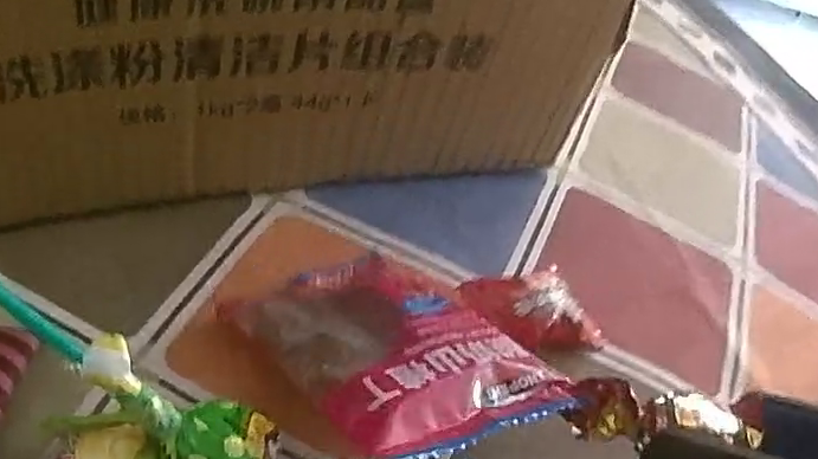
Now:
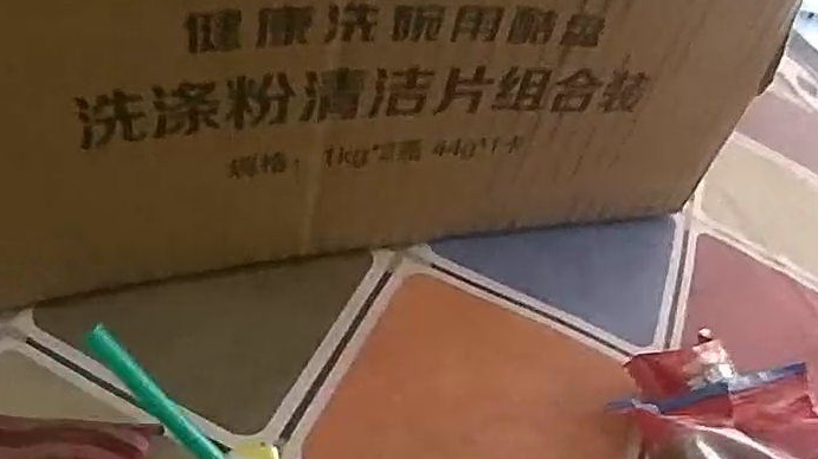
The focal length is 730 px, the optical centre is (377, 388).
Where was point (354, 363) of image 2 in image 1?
[220, 285]
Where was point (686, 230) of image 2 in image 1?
[556, 183]
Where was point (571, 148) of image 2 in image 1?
[424, 103]
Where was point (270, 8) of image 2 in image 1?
out of view
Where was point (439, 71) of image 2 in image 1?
[288, 36]
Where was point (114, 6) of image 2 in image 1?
out of view
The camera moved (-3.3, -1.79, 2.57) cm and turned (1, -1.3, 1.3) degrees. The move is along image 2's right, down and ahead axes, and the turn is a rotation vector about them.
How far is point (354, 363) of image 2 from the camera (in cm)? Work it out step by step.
Same point in image 1: (220, 285)
Lens distortion: small
Corrected for the turn = (220, 285) rotated by (-1, 1.3, -1.3) degrees = (235, 302)
Parallax in x = 235 - 354 = -119 px
Pixels from centre = 235 - 377 = -142 px
Depth = (focal length * move right - pixels from centre * move ahead) / parallax = (730 * (-3.3) - (-142) * 2.57) / (-119) = (-2409 - (-364.94)) / (-119) = -2044.06 / (-119) = 17.2 cm
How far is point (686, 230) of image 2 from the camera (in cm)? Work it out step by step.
Same point in image 1: (556, 183)
Lens distortion: too large to triangulate
Estimated depth: about 21.8 cm
